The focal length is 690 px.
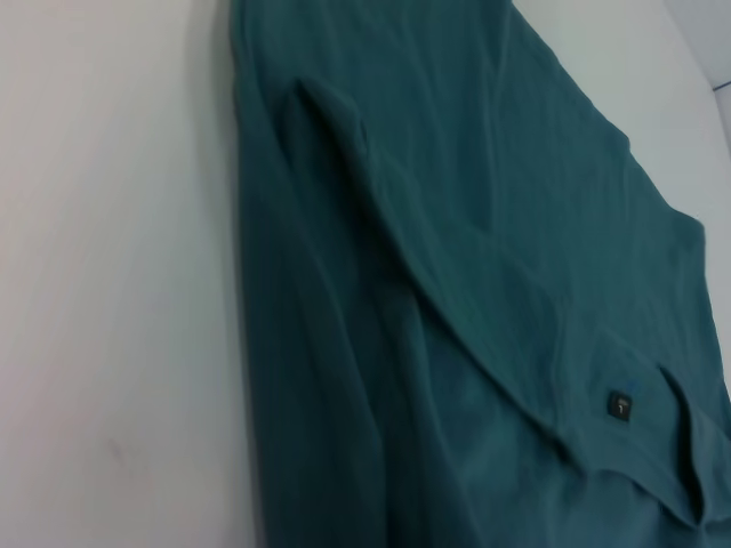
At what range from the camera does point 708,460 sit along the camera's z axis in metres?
0.466

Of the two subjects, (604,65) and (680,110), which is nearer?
(604,65)

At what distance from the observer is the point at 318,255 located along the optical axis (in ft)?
0.737

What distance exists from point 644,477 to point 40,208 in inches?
13.16

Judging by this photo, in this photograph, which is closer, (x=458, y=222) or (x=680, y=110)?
(x=458, y=222)

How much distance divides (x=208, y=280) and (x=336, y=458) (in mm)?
62

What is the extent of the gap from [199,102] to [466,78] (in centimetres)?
18.9

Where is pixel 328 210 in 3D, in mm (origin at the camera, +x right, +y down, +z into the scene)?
(-10, -23, 235)

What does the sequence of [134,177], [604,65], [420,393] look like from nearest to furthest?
[134,177], [420,393], [604,65]

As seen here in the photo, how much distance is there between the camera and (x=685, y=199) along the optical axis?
681 millimetres

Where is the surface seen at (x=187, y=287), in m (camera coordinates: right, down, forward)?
(-0.046, 0.002, 0.187)

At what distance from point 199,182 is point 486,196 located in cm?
17.1

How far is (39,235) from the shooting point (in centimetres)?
15.9

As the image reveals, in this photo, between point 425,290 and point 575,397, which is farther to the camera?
point 575,397

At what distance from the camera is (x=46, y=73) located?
0.173 m

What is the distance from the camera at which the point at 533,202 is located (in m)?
0.386

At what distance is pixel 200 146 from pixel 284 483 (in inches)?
3.92

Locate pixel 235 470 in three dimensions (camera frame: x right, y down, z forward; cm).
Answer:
(-3.2, 5.0, 18.2)

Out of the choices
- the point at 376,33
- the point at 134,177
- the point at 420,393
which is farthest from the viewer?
the point at 376,33

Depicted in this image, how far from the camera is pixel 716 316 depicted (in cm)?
63.6

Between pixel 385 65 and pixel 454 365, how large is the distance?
134 mm

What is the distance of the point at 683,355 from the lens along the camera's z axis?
508 millimetres

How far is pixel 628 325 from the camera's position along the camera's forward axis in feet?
1.444
